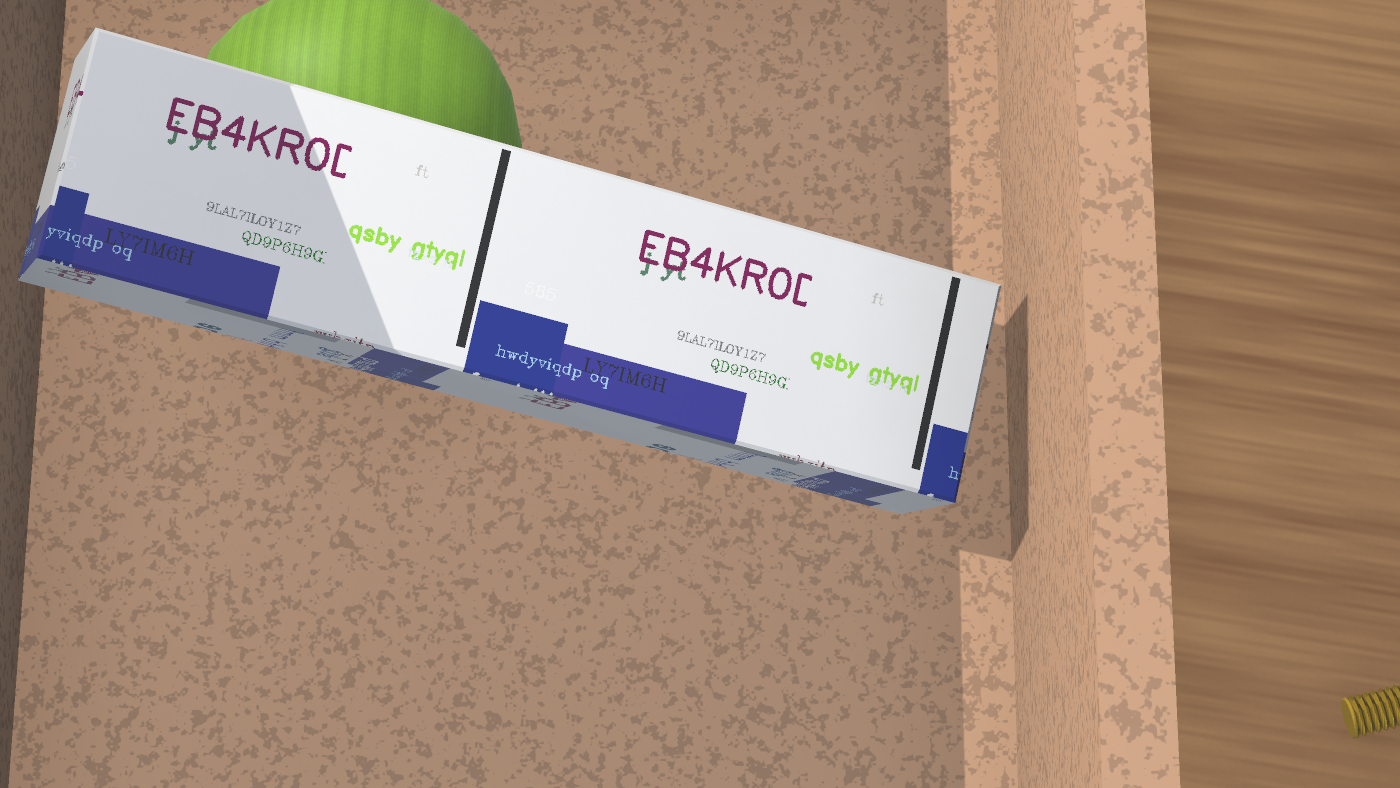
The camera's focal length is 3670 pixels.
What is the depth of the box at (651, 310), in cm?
78.2
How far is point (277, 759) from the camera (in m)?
0.852
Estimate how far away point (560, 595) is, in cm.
86.5
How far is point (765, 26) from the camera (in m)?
0.918
